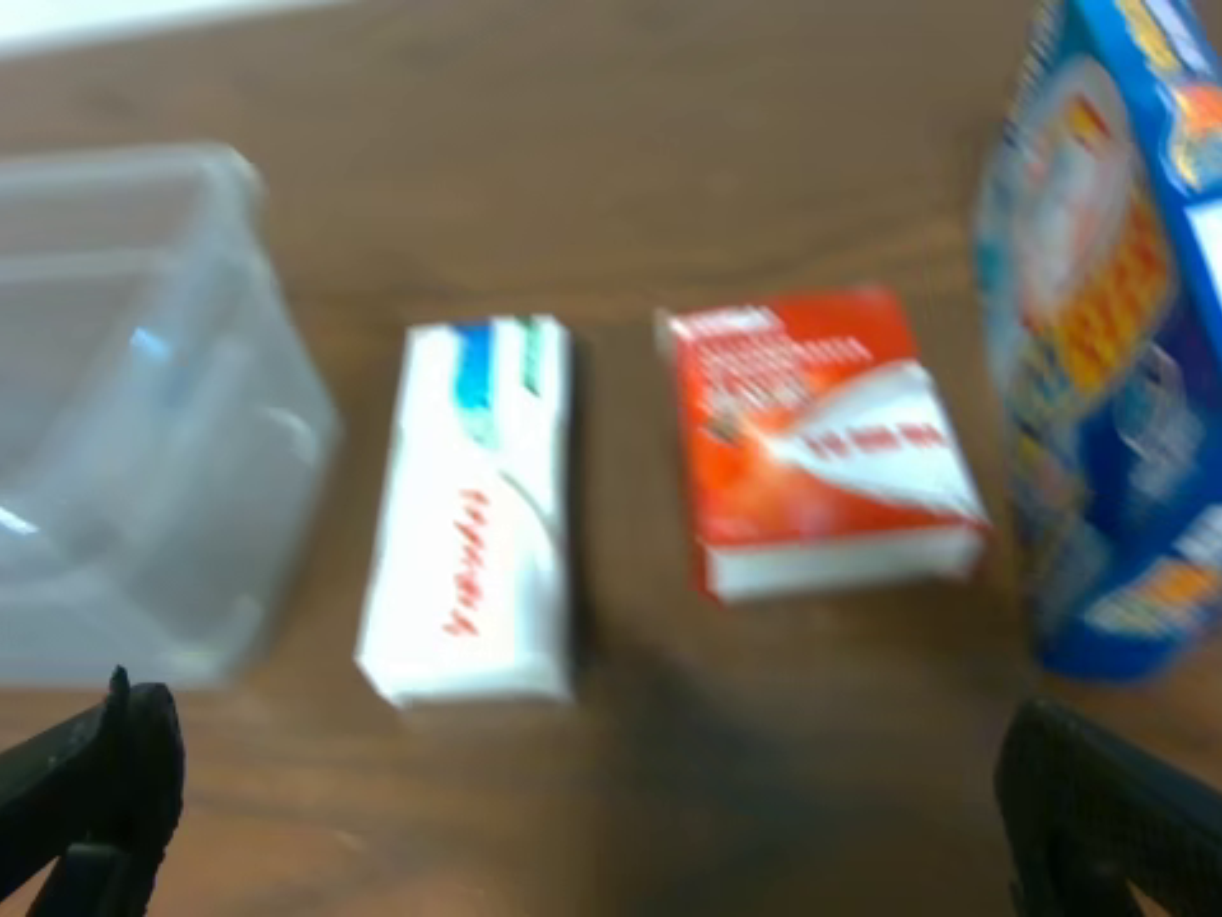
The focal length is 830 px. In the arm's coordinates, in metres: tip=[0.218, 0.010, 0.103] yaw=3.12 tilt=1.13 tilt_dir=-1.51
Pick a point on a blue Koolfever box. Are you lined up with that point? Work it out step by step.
Blue Koolfever box: pixel (1202, 378)
Spot straight below the gripper: below the image
Error right in the image ≈ 0.102 m
Error up in the image ≈ 0.066 m
Image right, in the arm's axes = (cos(yaw), sin(yaw)) = (cos(3.12), sin(3.12)) = (-1.000, 0.022)
Image up, in the arm's axes = (-sin(yaw), cos(yaw)) = (-0.022, -1.000)
Move = error right * image right + error up * image up = 0.102 * (-1.000, 0.022) + 0.066 * (-0.022, -1.000) = (-0.103, -0.064) m
Target = tip + move = (0.218, 0.010) + (-0.103, -0.064) = (0.115, -0.054) m
Length of the move = sqrt((-0.103)^2 + (-0.064)^2) = 0.121 m
Lined up (within 0.02 m)? 0.121 >= 0.02, so no
